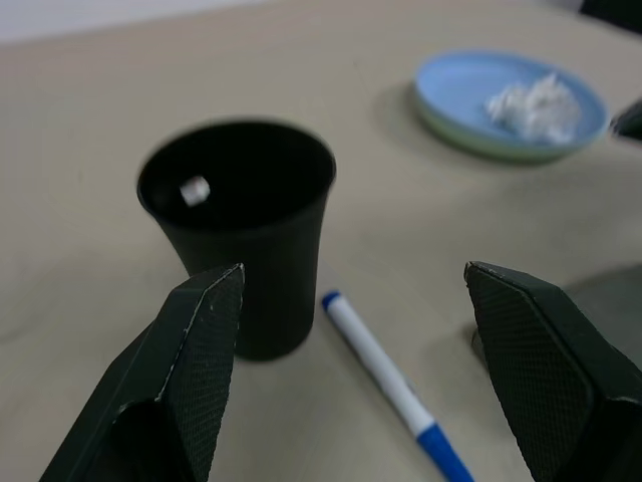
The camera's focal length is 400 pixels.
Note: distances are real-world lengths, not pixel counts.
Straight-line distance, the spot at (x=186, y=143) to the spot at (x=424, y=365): 17.6 cm.
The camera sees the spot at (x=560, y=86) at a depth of 38.5 cm.
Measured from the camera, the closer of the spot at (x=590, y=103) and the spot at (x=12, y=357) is the spot at (x=12, y=357).
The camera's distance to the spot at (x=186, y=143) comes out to 19.2 cm.
